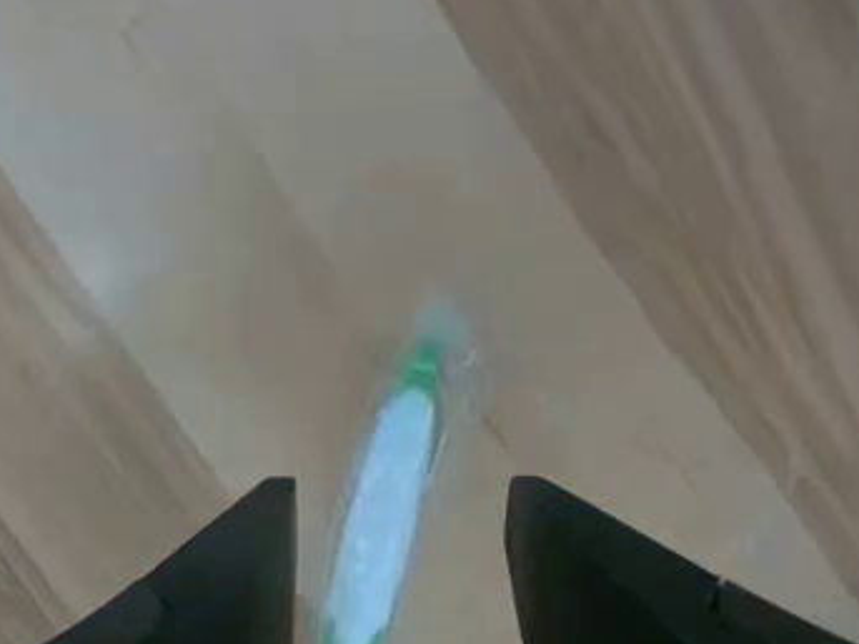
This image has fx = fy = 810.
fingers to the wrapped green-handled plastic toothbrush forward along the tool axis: 50 mm
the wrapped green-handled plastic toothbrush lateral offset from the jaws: left by 3 mm
